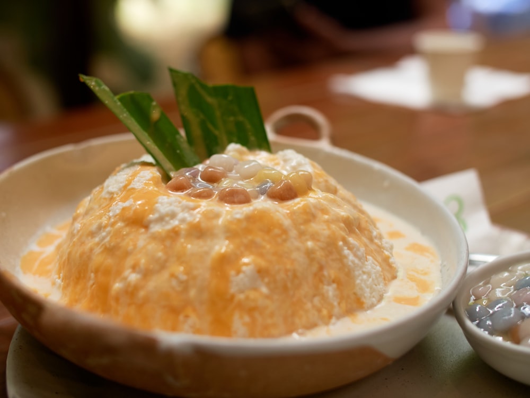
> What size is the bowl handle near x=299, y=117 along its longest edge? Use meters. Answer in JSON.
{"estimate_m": 0.044}
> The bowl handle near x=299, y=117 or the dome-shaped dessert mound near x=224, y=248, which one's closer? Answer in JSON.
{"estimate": "dome-shaped dessert mound"}
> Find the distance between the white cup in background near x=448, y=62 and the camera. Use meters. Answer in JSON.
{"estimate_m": 0.800}
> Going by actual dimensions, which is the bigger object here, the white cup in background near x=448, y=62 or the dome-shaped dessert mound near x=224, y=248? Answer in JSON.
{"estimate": "dome-shaped dessert mound"}
